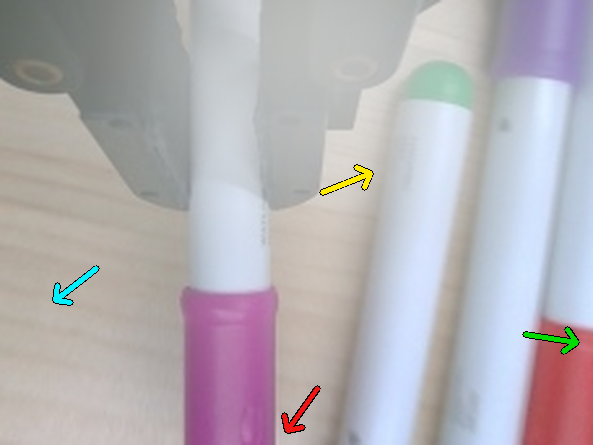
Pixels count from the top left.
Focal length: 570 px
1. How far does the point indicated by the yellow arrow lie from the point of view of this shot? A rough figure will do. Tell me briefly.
Approximately 13 cm.
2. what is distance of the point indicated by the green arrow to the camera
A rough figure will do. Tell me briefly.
Roughly 12 cm from the viewpoint.
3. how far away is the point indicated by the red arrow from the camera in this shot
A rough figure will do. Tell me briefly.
13 cm.
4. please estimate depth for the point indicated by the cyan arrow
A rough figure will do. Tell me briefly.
Its depth is about 12 cm.
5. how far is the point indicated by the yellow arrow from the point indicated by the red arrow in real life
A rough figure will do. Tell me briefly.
Approximately 6 cm.
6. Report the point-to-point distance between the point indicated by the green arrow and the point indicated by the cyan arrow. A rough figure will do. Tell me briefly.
Looks like 11 cm.
